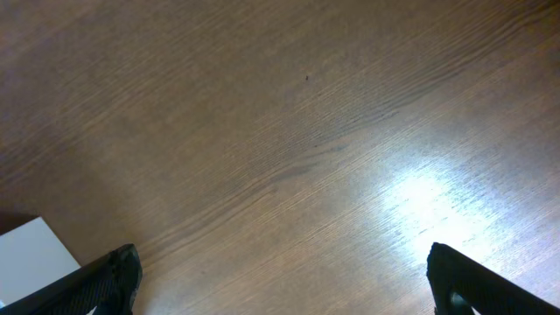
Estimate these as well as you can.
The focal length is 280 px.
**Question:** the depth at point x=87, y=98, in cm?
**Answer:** approximately 31.0 centimetres

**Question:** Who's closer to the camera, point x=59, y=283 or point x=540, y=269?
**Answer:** point x=59, y=283

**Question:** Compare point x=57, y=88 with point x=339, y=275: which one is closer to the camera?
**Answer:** point x=57, y=88

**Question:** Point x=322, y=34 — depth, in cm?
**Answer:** approximately 31.5 centimetres

